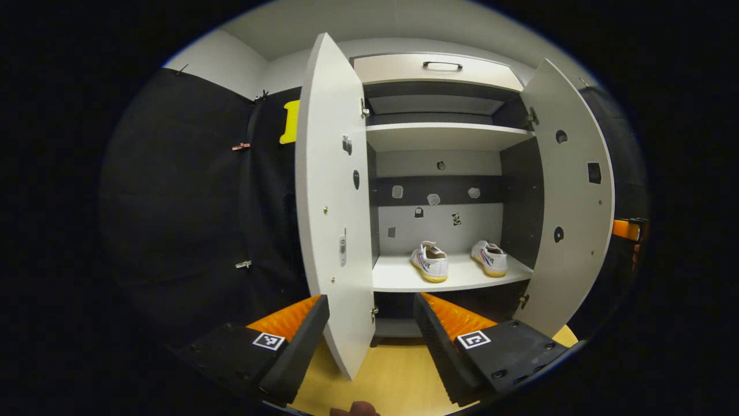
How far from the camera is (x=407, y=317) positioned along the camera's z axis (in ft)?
1.646

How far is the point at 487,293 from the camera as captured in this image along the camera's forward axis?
548 mm

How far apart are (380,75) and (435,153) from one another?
36.7cm

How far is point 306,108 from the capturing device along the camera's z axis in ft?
0.522

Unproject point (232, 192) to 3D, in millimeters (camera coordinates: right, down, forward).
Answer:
(-717, -99, 768)

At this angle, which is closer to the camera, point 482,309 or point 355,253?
point 355,253

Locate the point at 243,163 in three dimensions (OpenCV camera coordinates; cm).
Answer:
(-70.1, -28.8, 82.9)

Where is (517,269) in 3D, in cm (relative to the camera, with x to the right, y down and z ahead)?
(44.0, 20.4, 39.2)

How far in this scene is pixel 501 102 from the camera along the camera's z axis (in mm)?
412

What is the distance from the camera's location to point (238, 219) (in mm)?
797

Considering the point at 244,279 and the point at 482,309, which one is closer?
the point at 482,309

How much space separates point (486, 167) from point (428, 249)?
1.369 feet

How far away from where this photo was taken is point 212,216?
2.055ft

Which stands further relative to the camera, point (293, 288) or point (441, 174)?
point (293, 288)

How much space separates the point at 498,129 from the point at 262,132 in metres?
1.114

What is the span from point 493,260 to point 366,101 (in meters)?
0.639

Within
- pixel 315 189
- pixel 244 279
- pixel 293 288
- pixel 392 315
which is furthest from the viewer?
pixel 293 288

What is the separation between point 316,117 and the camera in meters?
0.177

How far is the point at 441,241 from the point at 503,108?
2.066 feet

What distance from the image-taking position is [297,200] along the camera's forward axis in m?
0.172

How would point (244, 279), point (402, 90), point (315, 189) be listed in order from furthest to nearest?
1. point (244, 279)
2. point (402, 90)
3. point (315, 189)

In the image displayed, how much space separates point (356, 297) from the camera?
0.308 metres

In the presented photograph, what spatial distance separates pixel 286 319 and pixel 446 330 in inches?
4.00
